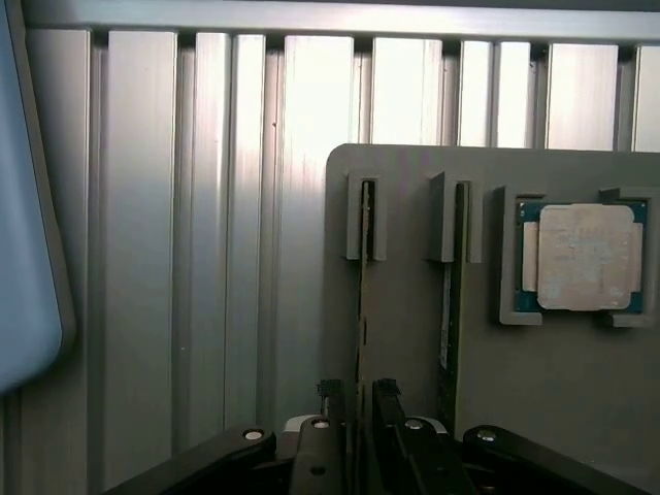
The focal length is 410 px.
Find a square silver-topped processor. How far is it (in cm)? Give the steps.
Pixel: (585, 239)
Opposite edges: (585, 204), (585, 310)
Size in the image = 310 − 204 = 106 px
Real size ≈ 4.3 cm
Distance from the camera = focal length × real size ÷ size in the image = 410 × 4.3 ÷ 106 = 16.6 cm
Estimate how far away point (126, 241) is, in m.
0.18
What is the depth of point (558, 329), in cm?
17.8
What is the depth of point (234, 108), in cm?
18.4
